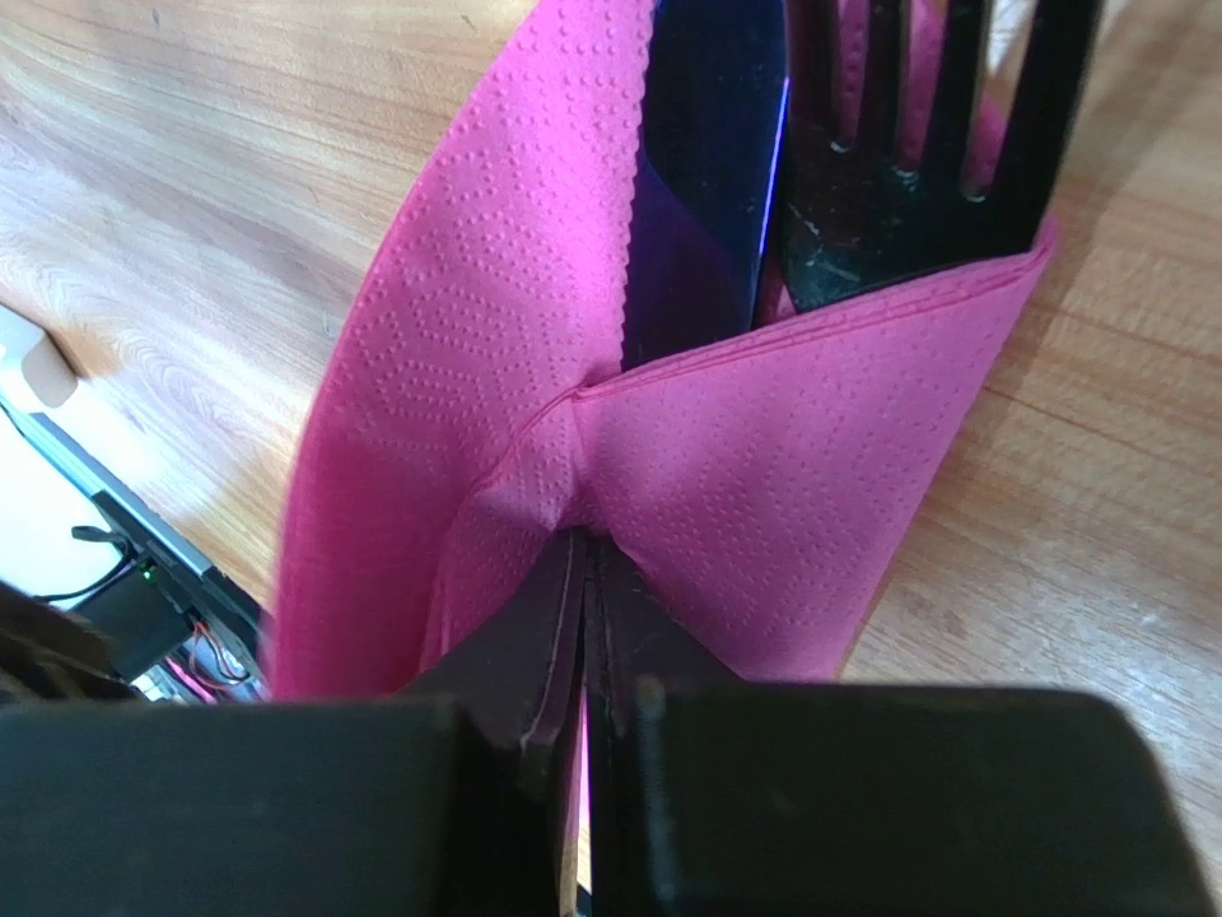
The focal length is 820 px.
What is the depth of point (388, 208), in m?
0.135
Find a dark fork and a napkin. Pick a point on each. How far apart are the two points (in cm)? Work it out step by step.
Dark fork: at (887, 220), depth: about 7.4 cm
Napkin: at (746, 454), depth: about 9.7 cm
Gap in the image plane: about 2.3 cm
Depth gap = 9.7 - 7.4 = 2.3 cm
Straight-line distance = sqrt(gap in the image plane^2 + depth gap^2) = sqrt(2.3^2 + 2.3^2) = 3.3 cm
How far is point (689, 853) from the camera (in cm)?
3.0
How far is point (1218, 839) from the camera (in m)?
0.097
